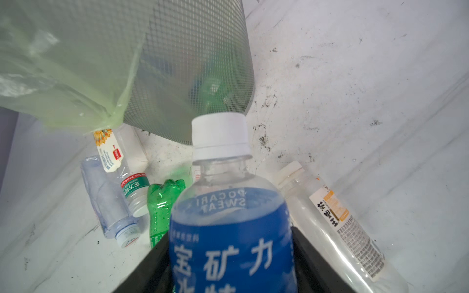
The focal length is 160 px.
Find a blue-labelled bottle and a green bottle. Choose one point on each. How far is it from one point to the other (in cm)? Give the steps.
Blue-labelled bottle: at (232, 243), depth: about 5.8 cm
Green bottle: at (163, 194), depth: about 24.5 cm
Offset in the image plane: about 10.9 cm
Depth offset = 24.5 - 5.8 = 18.7 cm
Total distance = sqrt(offset in the image plane^2 + depth offset^2) = sqrt(10.9^2 + 18.7^2) = 21.6 cm
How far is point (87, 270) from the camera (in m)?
0.314
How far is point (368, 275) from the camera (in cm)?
15.2
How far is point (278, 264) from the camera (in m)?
0.063
